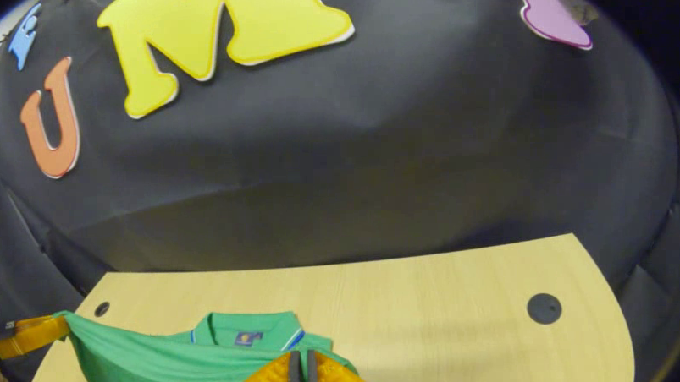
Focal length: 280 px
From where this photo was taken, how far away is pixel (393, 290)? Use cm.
35.9 cm
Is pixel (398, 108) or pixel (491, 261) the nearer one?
pixel (398, 108)
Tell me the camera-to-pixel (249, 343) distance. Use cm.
29.7 cm
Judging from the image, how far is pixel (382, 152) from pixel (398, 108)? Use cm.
6.5 cm
